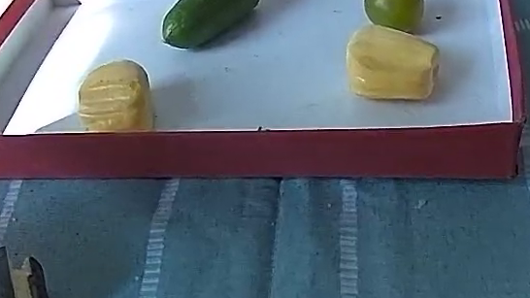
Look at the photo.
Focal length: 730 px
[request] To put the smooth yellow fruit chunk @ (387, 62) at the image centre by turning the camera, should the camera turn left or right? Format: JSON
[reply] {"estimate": "right"}
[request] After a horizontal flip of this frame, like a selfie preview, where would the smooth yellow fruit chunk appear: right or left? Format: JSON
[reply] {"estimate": "left"}
